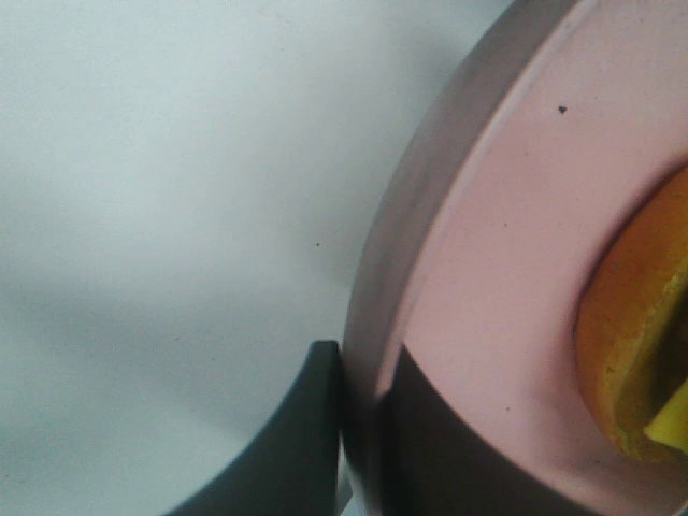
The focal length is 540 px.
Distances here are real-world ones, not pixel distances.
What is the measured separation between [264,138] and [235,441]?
0.455ft

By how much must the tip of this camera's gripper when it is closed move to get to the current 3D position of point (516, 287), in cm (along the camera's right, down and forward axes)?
(4.3, -1.9, 1.5)

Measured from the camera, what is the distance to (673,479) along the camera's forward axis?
16.4 cm

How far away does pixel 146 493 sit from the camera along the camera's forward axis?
0.23 meters

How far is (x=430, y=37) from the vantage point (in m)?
0.23

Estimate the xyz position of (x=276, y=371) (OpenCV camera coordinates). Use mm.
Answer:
(-31, 61, 245)

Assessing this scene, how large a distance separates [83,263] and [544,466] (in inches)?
6.19

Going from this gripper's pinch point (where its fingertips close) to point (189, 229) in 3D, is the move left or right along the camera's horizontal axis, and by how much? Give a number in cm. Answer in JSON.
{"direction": "left", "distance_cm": 5.7}

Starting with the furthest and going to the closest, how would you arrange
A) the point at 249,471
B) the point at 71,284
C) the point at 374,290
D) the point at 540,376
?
the point at 71,284, the point at 540,376, the point at 374,290, the point at 249,471

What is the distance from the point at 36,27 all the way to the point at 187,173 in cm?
6.2

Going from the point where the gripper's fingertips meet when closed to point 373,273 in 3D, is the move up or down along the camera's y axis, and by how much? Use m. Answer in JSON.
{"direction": "up", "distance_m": 0.025}

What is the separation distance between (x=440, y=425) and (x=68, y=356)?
155 millimetres

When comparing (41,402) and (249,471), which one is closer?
(249,471)

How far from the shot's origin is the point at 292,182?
0.715ft

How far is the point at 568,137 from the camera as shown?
12.1 centimetres

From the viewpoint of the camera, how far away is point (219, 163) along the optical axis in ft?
0.65

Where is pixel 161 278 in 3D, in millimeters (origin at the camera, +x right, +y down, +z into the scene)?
(-68, 15, 199)

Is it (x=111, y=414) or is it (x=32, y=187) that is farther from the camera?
(x=111, y=414)

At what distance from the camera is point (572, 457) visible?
156 millimetres

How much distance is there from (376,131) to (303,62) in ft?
0.15

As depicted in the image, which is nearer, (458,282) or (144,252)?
(458,282)

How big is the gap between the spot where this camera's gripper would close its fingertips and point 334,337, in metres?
0.14

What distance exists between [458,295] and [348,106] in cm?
12.1

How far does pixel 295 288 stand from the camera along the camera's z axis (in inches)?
9.23

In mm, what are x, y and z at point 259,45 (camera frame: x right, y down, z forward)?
(-31, -69, 194)

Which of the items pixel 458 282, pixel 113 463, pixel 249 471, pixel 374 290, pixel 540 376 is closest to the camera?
pixel 249 471

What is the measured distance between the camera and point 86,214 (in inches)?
7.02
